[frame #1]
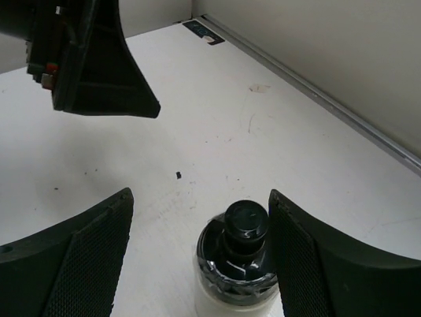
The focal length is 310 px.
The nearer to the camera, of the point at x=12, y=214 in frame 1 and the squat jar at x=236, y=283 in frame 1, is the squat jar at x=236, y=283 in frame 1.
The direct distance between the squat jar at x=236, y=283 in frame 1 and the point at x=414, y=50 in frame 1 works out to 37.4 cm.
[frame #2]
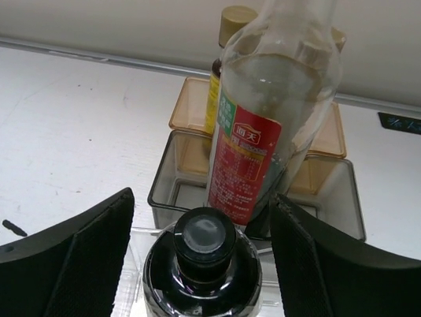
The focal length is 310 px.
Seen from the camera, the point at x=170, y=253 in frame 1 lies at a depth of 30.5 cm.
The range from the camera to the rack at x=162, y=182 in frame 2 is 24.8 cm.
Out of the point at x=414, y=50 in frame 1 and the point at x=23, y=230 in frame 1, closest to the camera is the point at x=23, y=230 in frame 1.
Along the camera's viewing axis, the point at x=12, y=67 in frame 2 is 41.8 cm out.
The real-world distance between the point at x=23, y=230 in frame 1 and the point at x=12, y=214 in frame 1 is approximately 2.8 cm.
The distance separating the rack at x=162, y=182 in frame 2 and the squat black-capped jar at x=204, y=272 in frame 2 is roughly 13.7 cm.
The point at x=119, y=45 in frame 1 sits 21.2 cm from the camera.
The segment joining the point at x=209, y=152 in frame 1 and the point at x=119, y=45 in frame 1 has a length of 20.8 cm.
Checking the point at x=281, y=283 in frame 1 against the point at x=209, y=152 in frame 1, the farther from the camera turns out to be the point at x=209, y=152 in frame 1.
